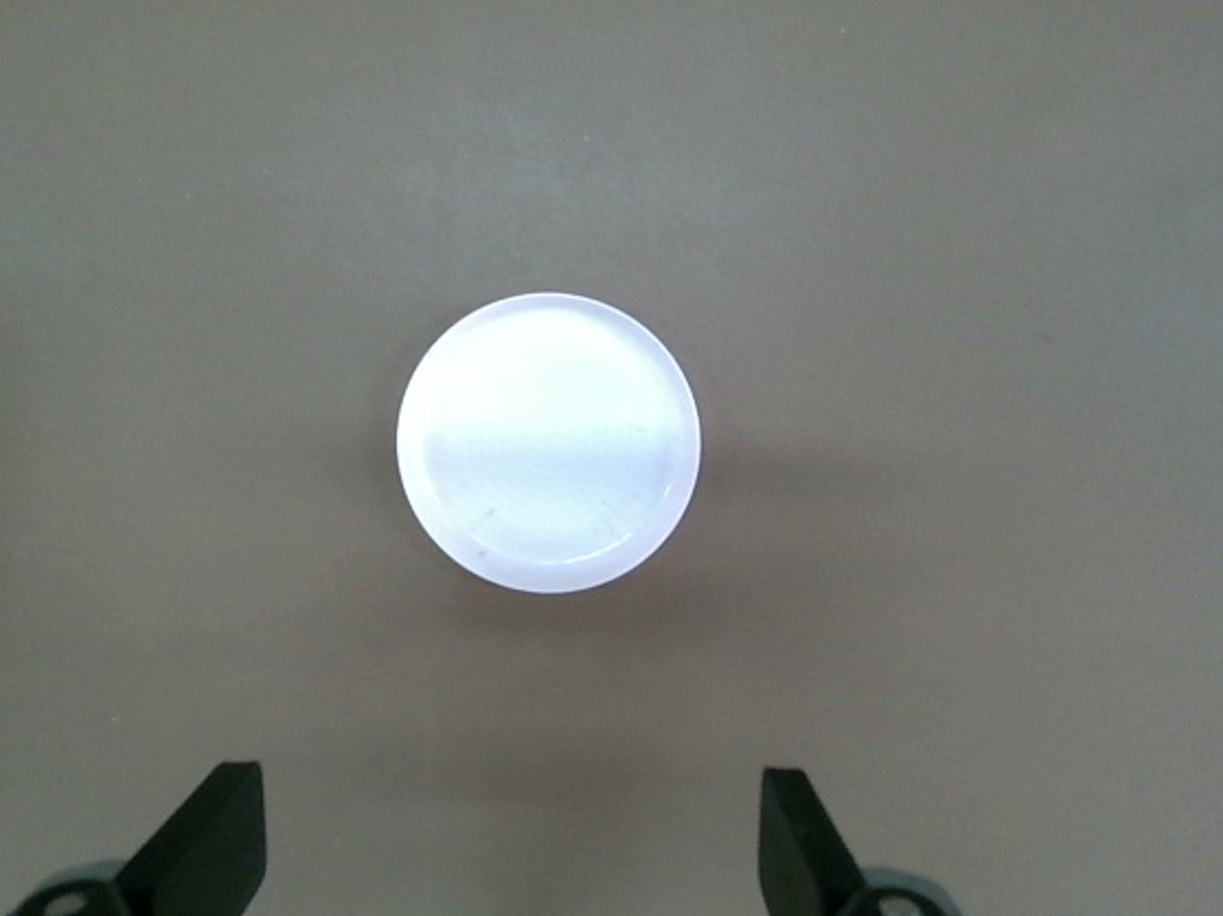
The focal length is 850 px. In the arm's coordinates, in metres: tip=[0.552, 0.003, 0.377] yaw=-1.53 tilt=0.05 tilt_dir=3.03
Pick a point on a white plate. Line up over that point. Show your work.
White plate: at (549, 443)
Spot straight below the gripper: (557, 474)
Gap right in the image ~ -0.004 m
Gap up in the image ~ 0.020 m
Image right, in the arm's axes = (cos(yaw), sin(yaw)) = (cos(-1.53), sin(-1.53)) = (0.041, -0.999)
Image up, in the arm's axes = (-sin(yaw), cos(yaw)) = (0.999, 0.041)
Move = gap right * image right + gap up * image up = -0.004 * (0.041, -0.999) + 0.020 * (0.999, 0.041) = (0.020, 0.005) m
Target = tip + move = (0.552, 0.003) + (0.020, 0.005) = (0.572, 0.008) m
Distance to move = sqrt(0.020**2 + 0.005**2) = 0.021 m
Already lined up (within 0.02 m)? 0.021 >= 0.02, so no
